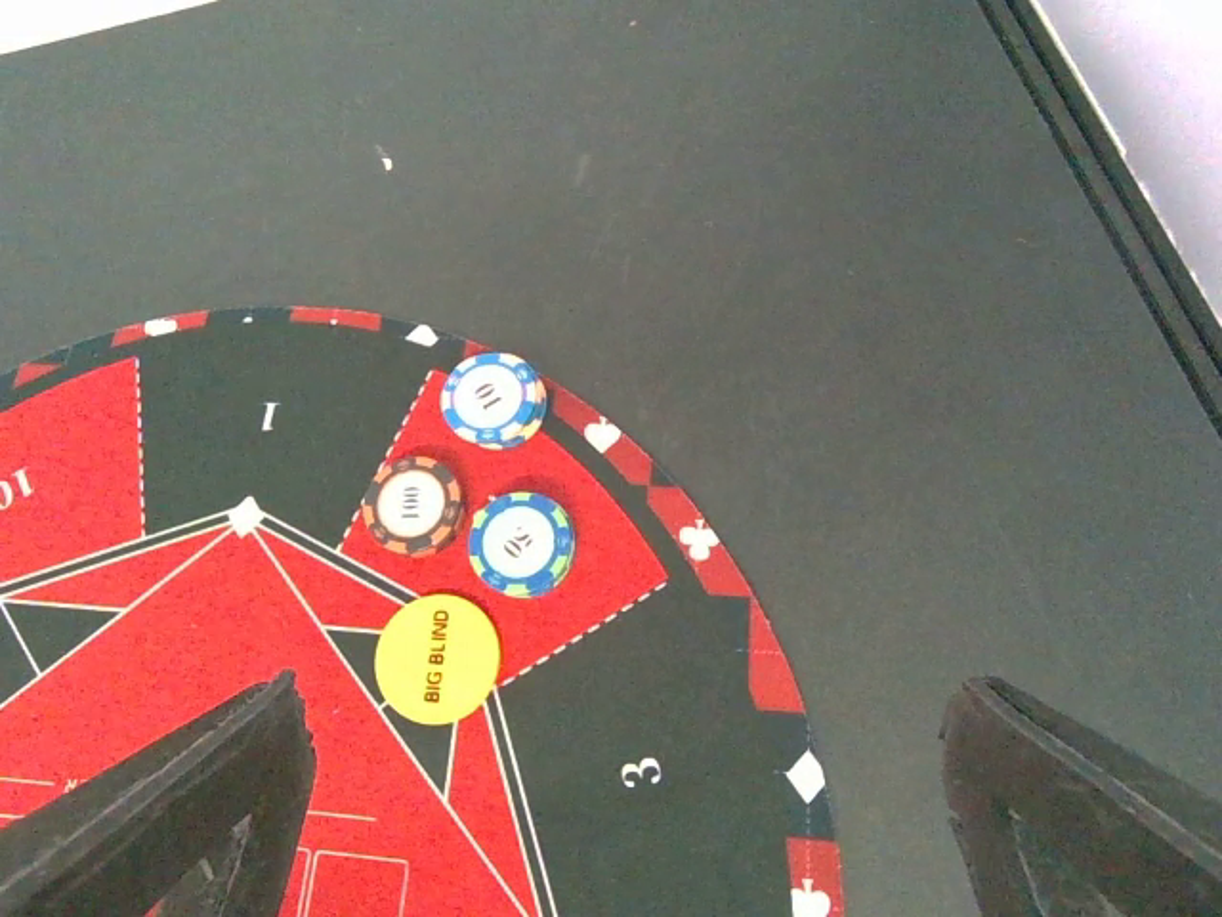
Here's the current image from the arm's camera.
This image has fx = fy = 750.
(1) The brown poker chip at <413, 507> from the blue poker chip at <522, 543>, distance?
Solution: ~1.9 inches
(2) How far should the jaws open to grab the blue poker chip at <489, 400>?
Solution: Approximately 1.7 inches.
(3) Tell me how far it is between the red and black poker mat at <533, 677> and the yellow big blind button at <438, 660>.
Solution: The distance is about 1.5 inches.
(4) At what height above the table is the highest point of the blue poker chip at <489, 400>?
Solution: Its top is 0.7 inches up.
